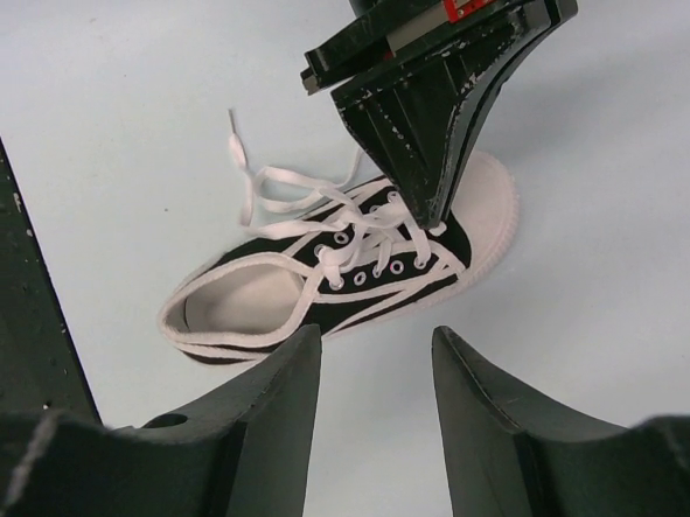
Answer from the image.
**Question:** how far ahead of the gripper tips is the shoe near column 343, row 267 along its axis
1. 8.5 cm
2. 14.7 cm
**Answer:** 1

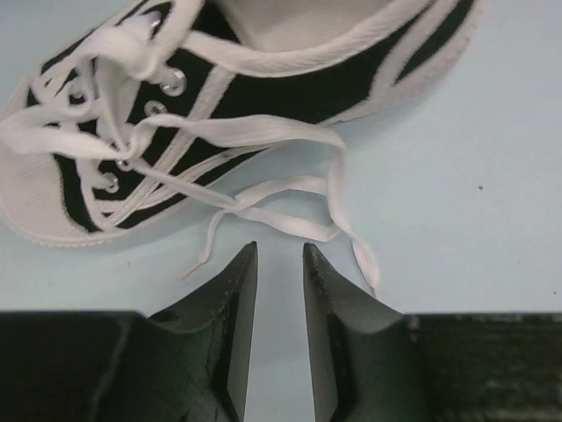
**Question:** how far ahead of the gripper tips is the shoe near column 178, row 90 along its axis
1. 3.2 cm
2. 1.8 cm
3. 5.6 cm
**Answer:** 2

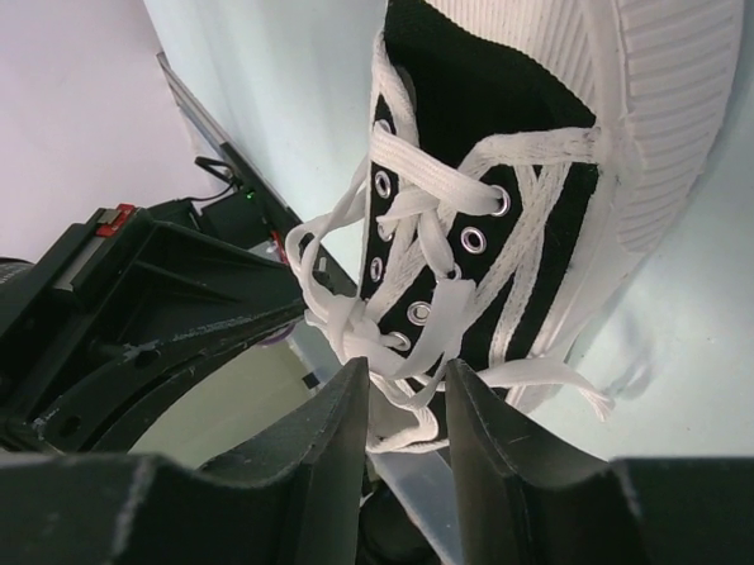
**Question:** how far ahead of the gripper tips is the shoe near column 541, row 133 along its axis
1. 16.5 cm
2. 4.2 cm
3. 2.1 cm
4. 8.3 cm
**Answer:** 3

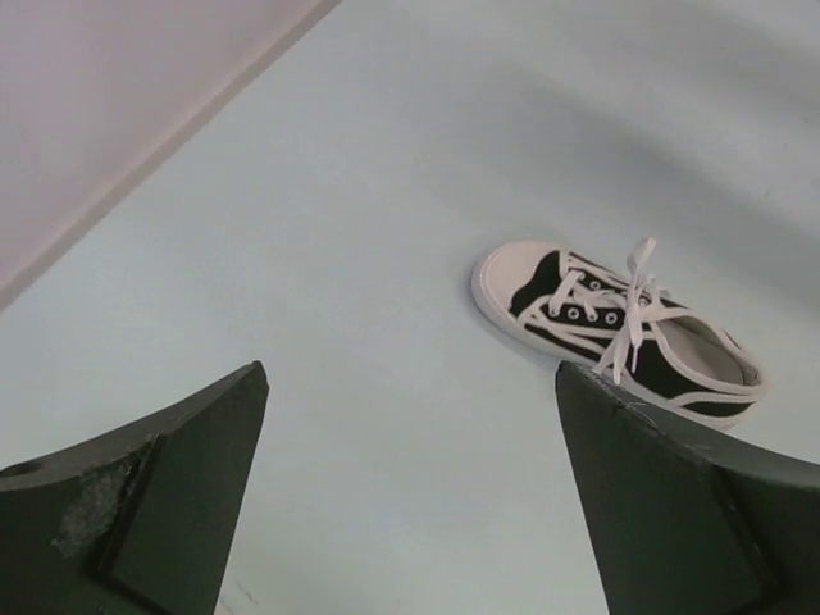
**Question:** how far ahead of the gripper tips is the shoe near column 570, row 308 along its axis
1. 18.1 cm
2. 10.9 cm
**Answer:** 1

